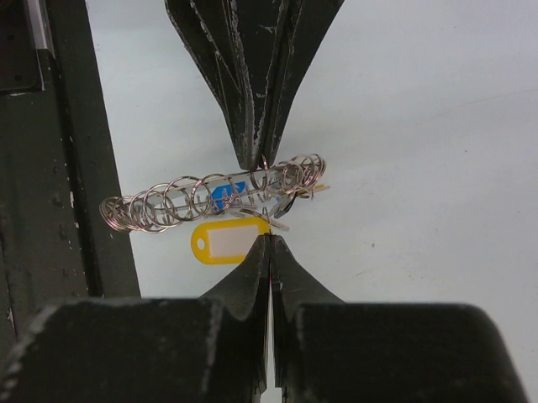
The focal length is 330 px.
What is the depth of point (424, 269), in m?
0.38
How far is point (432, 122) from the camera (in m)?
0.41
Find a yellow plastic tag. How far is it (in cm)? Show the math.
Location: (219, 243)
Endpoints: (228, 220), (233, 263)
Size in pixels = √((233 − 228)² + (263 − 220)²) = 43 px
True size ≈ 2.1 cm
Depth = focal length × true size / size in pixels = 330 × 2.1 / 43 = 16.1 cm
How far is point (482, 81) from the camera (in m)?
0.44
